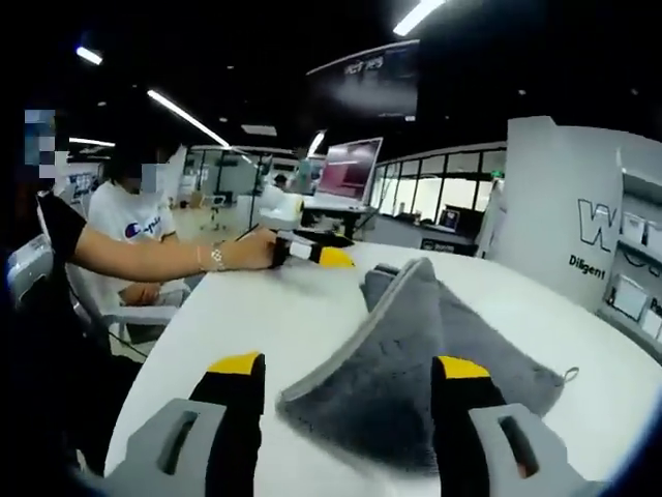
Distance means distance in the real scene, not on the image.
Find the distance between point [373, 362] and point [213, 170].
Answer:
Roughly 5898 mm in a straight line.
If I drew a straight line from point [523, 318] to point [473, 158], how long would it be?
Answer:
About 4269 mm apart.
What distance separates point [292, 355] from point [281, 369]?
Answer:
It's about 23 mm.
Is it the case that point [281, 369] lies farther from the camera than point [505, 199]?
Answer:
no
